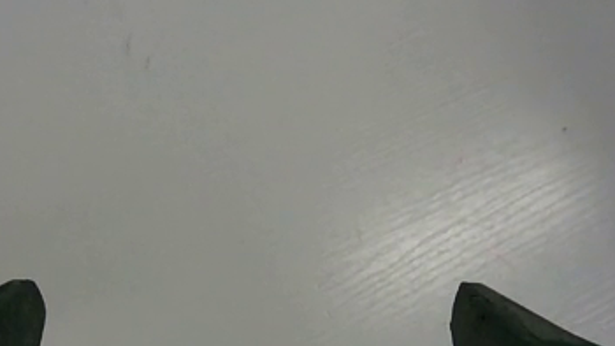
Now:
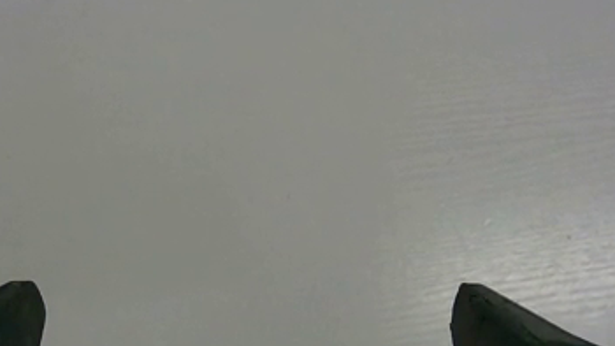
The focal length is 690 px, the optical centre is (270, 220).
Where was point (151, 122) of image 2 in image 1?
hidden
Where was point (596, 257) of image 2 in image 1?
hidden
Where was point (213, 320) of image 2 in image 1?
out of view
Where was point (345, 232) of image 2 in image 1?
out of view
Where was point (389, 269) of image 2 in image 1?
out of view
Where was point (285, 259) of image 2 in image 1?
out of view
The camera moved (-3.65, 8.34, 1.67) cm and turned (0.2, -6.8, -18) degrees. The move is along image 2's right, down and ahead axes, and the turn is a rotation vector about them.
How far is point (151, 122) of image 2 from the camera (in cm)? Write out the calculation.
Same point in image 1: hidden, so can't triangulate
Depth ≈ 37.6 cm
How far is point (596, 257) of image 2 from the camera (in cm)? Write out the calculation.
Same point in image 1: hidden, so can't triangulate
Depth ≈ 34.3 cm
